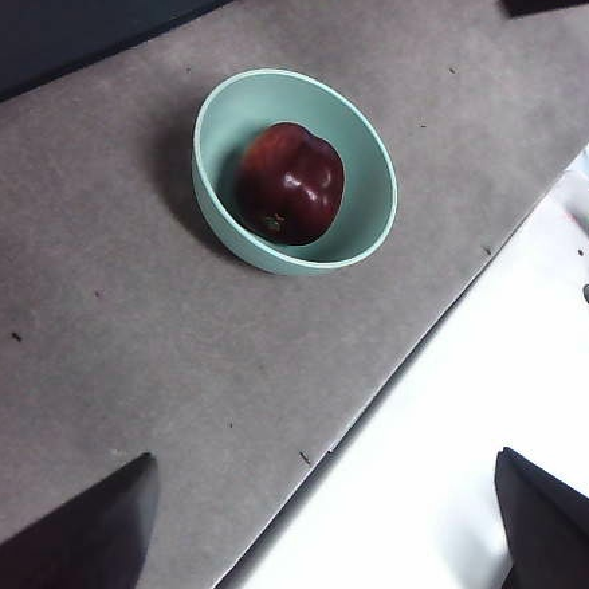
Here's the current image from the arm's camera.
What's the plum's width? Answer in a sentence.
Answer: I'd say 2.5 inches.
